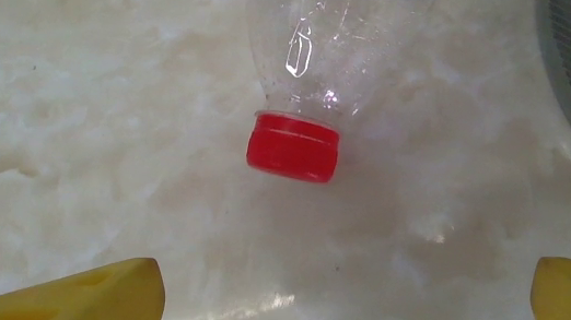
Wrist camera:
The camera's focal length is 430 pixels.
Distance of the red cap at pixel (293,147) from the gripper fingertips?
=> Distance is 6.3 centimeters.
